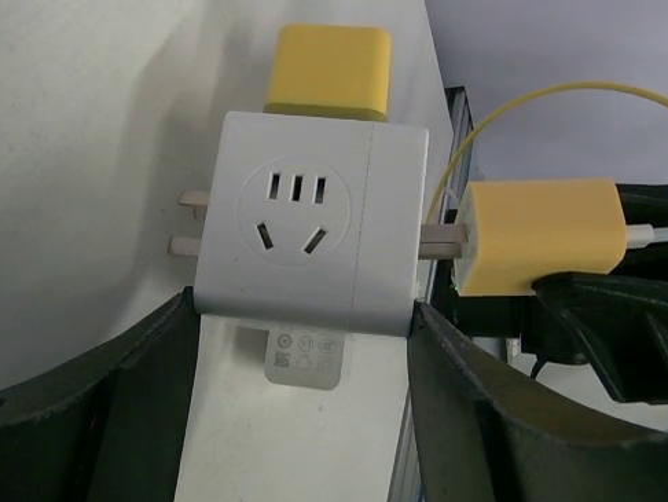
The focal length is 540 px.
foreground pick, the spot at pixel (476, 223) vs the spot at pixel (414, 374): The spot at pixel (414, 374).
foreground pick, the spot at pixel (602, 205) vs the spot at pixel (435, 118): The spot at pixel (602, 205).
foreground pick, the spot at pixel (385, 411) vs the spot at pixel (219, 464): The spot at pixel (219, 464).
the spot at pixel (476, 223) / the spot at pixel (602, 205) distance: 0.037 metres.
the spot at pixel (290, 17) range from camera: 0.257 metres.
